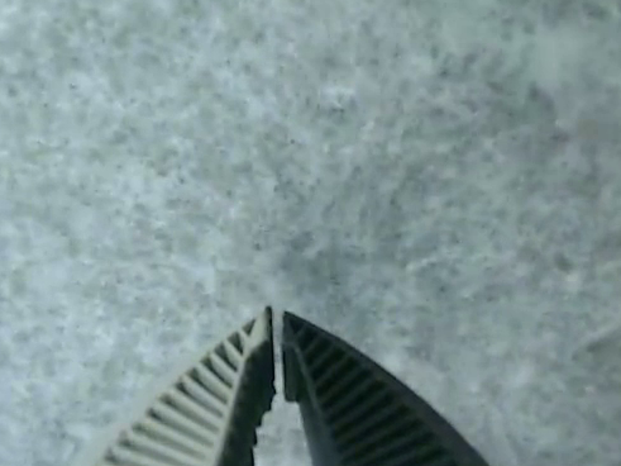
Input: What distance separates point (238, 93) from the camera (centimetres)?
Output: 11.7 cm
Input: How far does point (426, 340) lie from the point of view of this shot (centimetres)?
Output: 12.9 cm
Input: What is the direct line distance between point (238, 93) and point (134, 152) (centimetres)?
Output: 2.5 cm
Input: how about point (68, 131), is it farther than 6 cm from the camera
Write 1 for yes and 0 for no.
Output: 1
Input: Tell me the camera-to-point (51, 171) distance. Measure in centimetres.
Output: 12.0 cm
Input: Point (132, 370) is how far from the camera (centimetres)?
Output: 13.1 cm
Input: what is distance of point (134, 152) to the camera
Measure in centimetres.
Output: 12.0 cm
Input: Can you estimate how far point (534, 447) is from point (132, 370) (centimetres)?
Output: 9.8 cm
